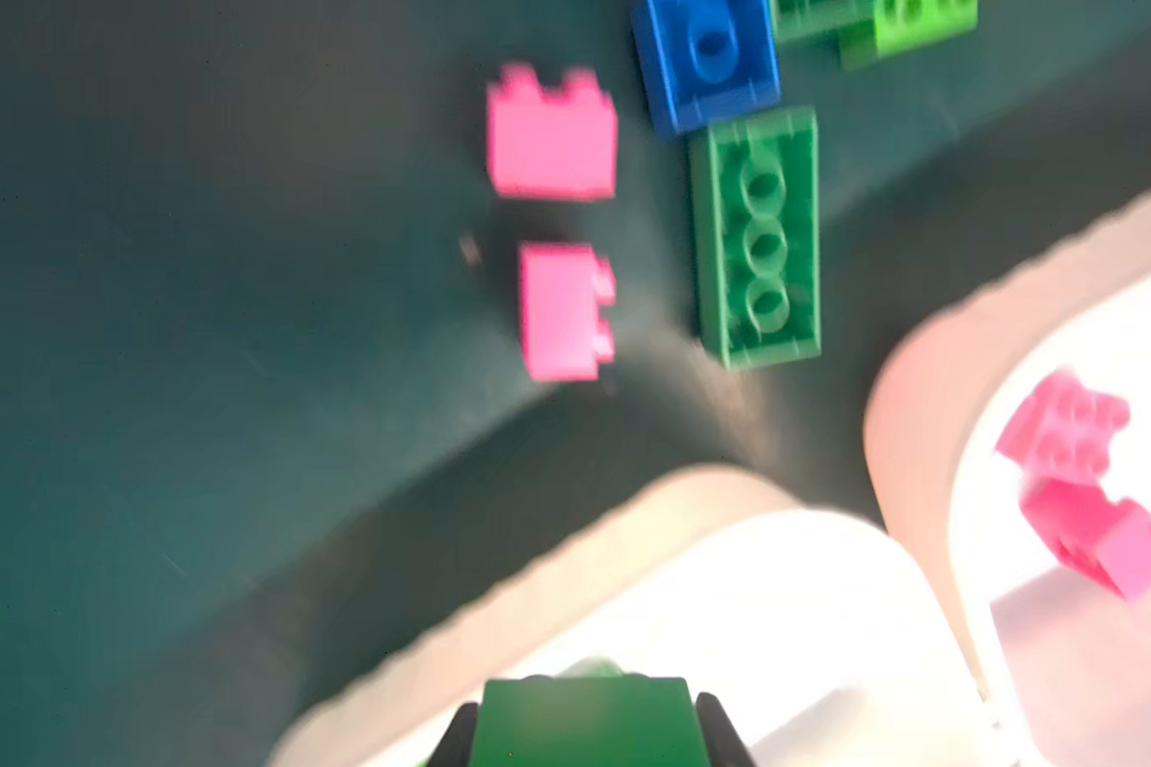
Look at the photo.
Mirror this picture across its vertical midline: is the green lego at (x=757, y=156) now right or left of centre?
left
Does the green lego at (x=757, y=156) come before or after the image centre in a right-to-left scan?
before
